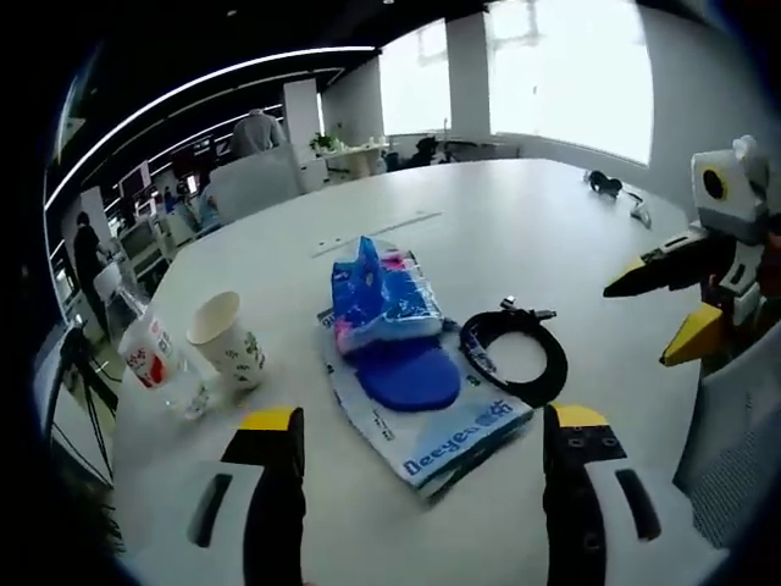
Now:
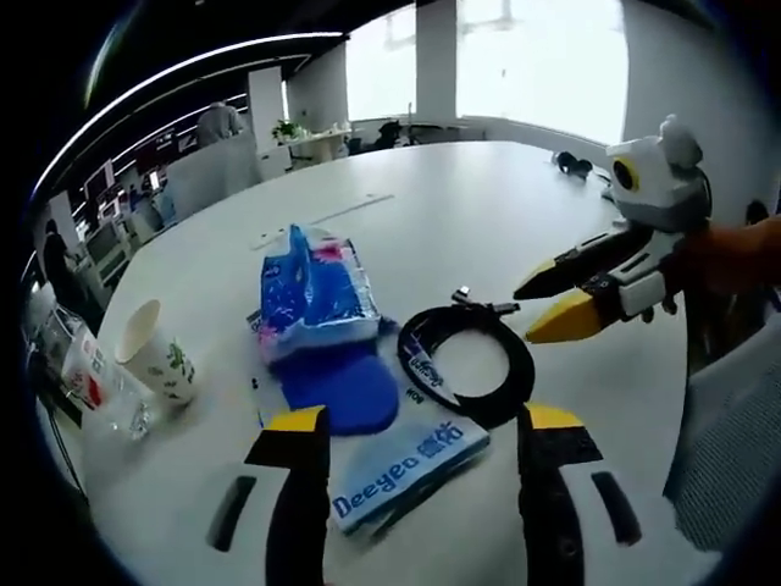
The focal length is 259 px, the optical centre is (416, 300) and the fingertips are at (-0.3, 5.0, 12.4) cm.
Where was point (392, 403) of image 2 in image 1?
[455, 385]
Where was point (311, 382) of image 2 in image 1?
[384, 368]
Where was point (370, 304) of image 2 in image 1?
[434, 307]
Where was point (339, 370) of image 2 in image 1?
[408, 359]
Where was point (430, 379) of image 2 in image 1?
[486, 366]
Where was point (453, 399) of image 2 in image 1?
[505, 383]
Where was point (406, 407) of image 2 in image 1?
[466, 389]
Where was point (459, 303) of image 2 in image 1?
[506, 309]
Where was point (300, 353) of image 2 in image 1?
[376, 344]
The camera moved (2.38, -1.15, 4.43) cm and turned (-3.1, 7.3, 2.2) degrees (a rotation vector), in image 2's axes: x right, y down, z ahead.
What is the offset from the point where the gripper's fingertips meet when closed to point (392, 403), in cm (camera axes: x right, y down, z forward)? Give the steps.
In image 1: (455, 385)
Lens distortion: small
Corrected for the turn = (455, 385) rotated by (3.1, -7.3, -2.2) degrees = (424, 368)
Disparity in y = 368 - 403 = -35 px
Pixels from centre = 368 - 300 = 68 px
Depth = (focal length × move down - pixels from centre × move ahead) / disparity = (259 × (-1.15) - 68 × 4.43) / (-35) = (-297.85 - 301.24) / (-35) = -599.09 / (-35) = 17.1 cm
Right of the camera ≈ -1.7 cm
Down from the camera ≈ 7.3 cm
Offset = (right, down, depth) - fingertips = (-1.7, 7.3, 17.1) - (-0.3, 5.0, 12.4) = (-1.4, 2.3, 4.7) cm
Between the fingers? no
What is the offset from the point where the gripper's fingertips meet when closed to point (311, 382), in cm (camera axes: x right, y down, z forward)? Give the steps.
In image 1: (384, 368)
Lens distortion: too large to triangulate
Estimated depth ≈ 17.1 cm
Right of the camera ≈ -7.6 cm
Down from the camera ≈ 6.0 cm
Offset = (right, down, depth) - fingertips = (-7.6, 6.0, 17.1) - (-0.3, 5.0, 12.4) = (-7.3, 1.0, 4.7) cm
Between the fingers? no
